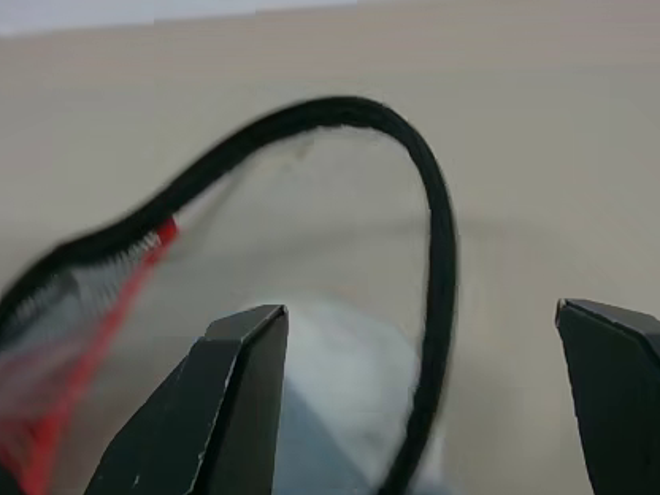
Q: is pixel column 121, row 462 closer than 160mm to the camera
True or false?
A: True
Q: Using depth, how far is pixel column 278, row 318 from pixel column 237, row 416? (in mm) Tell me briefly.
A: Straight-line distance, pixel column 278, row 318 to pixel column 237, row 416: 25mm.
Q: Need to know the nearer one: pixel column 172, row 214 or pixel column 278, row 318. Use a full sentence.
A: From the camera's viewpoint, the closer of pixel column 172, row 214 and pixel column 278, row 318 is pixel column 278, row 318.
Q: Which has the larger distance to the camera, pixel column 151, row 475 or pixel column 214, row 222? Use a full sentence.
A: Between pixel column 151, row 475 and pixel column 214, row 222, the one lying at greater depth is pixel column 214, row 222.
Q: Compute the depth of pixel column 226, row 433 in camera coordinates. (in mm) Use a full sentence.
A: The depth at pixel column 226, row 433 is 67mm.
